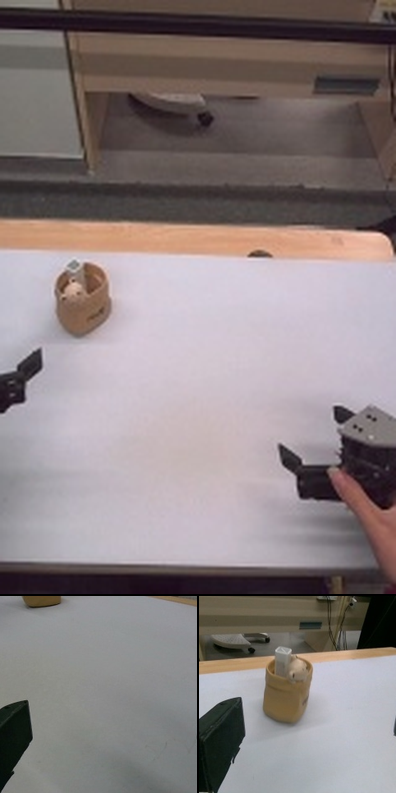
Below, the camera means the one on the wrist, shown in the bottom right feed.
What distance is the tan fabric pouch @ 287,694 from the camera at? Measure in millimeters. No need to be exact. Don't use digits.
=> Two hundred forty-nine millimetres.
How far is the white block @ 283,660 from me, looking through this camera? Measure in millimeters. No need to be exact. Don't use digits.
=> Two hundred forty-two millimetres.
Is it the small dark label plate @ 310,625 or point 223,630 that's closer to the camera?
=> Point 223,630.
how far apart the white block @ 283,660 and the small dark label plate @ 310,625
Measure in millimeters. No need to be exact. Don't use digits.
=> One thousand three hundred ninety-five millimetres.
